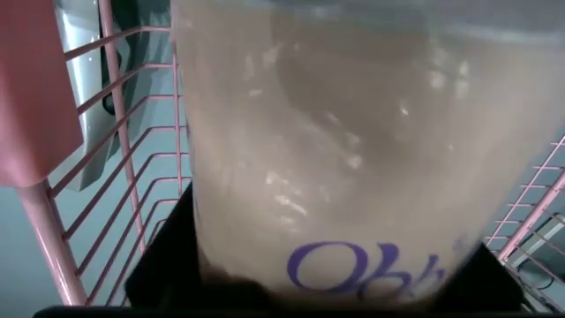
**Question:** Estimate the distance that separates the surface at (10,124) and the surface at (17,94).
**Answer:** about 0.9 cm

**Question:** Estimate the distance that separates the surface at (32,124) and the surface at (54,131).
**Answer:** about 1.0 cm

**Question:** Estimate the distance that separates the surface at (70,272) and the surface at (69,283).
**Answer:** about 0.5 cm

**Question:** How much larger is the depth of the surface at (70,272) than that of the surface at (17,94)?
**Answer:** about 3.2 cm

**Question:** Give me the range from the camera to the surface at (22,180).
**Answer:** about 8.7 cm

